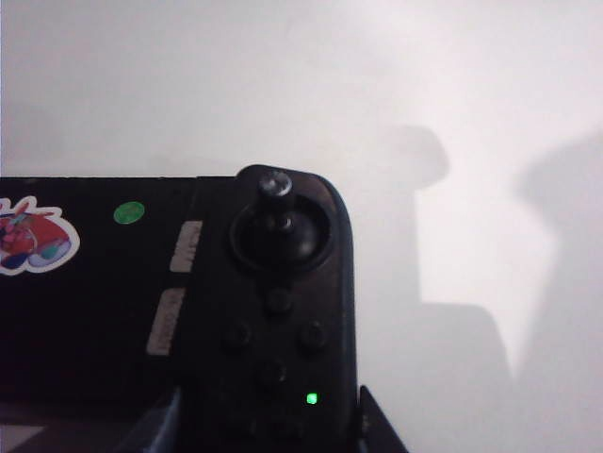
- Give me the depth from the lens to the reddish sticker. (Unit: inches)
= 5.4
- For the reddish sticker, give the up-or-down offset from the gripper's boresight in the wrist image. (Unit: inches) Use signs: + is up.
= 0.2
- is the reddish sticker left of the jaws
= yes
